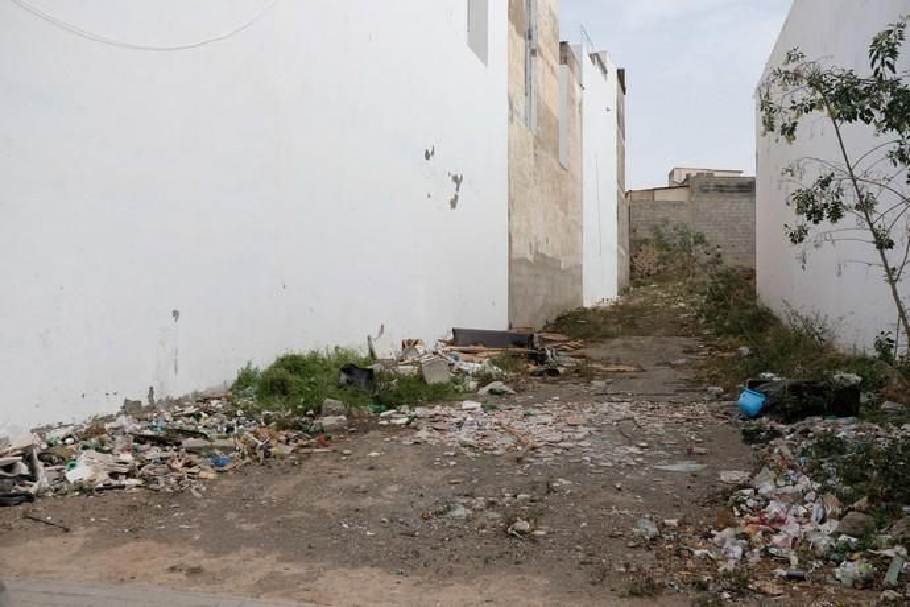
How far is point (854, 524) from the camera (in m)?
3.250
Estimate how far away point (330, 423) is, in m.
5.863
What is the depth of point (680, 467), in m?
4.691
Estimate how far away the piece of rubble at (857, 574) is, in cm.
290.4
